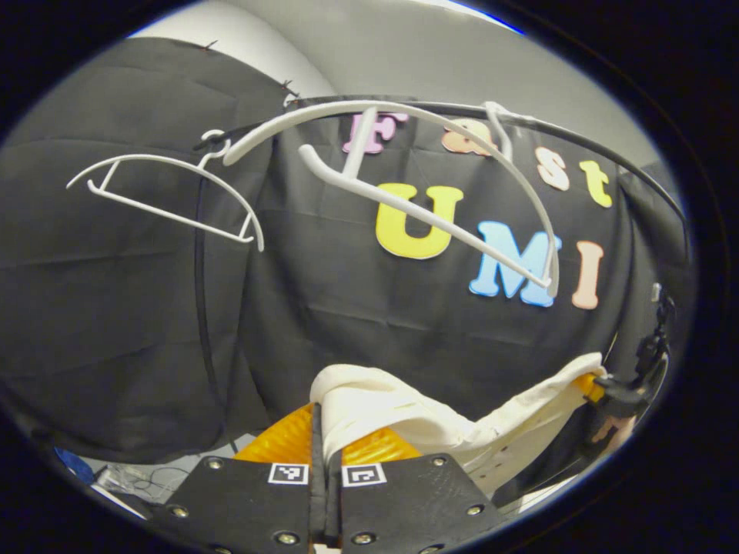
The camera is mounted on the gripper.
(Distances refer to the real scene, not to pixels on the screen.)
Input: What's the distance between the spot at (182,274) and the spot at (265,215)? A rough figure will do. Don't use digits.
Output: forty-one centimetres
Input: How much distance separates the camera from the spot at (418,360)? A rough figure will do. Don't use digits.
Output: seventy-nine centimetres
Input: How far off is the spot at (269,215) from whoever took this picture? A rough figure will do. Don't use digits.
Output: eighty-seven centimetres
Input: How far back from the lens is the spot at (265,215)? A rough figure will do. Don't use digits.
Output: eighty-seven centimetres
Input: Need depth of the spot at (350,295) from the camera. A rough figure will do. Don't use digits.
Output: eighty-four centimetres
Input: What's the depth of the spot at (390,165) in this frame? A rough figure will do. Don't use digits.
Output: eighty-five centimetres
